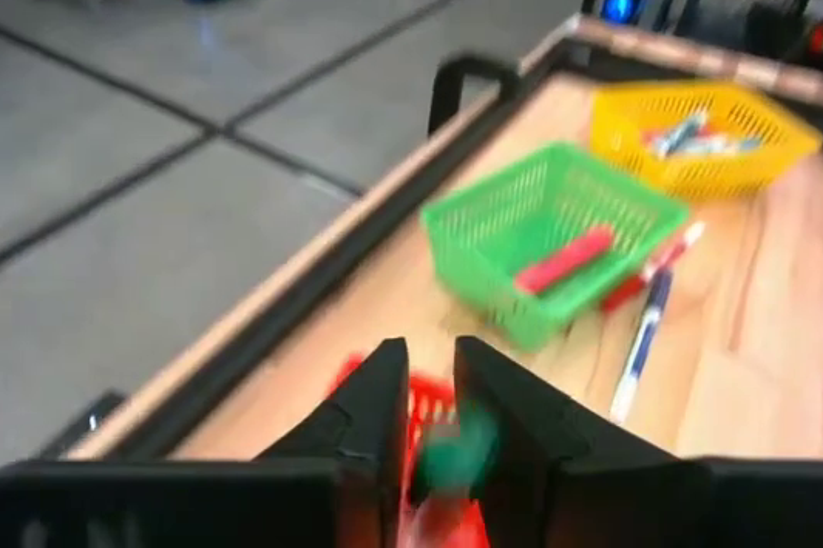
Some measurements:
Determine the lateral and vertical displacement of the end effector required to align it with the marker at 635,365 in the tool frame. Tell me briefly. It's 14.1 centimetres right and 10.2 centimetres down.
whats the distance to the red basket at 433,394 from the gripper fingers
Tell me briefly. About 13.4 centimetres straight-line.
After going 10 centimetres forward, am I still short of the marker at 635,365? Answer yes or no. Yes
